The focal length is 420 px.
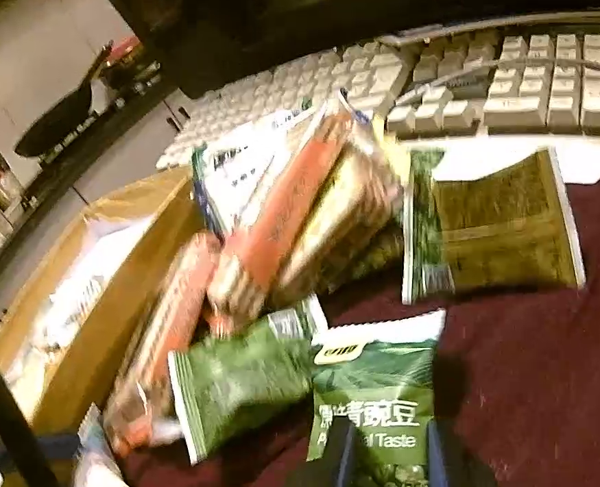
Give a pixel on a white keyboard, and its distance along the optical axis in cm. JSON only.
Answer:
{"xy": [533, 83], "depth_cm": 20.0}

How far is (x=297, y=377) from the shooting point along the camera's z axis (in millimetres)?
149

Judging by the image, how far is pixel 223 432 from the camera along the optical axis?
14.3cm

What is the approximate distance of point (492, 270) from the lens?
0.141 metres

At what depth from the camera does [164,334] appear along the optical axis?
0.186m

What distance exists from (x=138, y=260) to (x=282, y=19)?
256 millimetres

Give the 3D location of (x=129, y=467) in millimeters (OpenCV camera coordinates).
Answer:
(-90, 103, 176)

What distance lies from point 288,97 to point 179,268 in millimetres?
193

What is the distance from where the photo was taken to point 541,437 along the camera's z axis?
9.8 cm

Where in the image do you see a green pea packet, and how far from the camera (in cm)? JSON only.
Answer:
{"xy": [378, 398], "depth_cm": 11.5}

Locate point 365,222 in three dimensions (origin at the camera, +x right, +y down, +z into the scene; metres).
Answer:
(0.026, -0.008, 0.165)

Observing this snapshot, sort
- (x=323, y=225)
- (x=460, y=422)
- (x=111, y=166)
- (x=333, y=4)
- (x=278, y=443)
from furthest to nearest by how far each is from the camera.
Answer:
(x=111, y=166), (x=333, y=4), (x=323, y=225), (x=278, y=443), (x=460, y=422)

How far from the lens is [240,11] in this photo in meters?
0.375

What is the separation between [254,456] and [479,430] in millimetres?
84

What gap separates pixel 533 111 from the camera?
18.7 cm

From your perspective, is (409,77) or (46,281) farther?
(46,281)

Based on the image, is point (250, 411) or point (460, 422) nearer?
point (460, 422)

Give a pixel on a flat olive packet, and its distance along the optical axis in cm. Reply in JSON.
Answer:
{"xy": [498, 227], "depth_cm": 13.5}

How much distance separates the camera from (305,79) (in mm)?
350

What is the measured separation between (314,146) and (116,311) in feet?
0.517
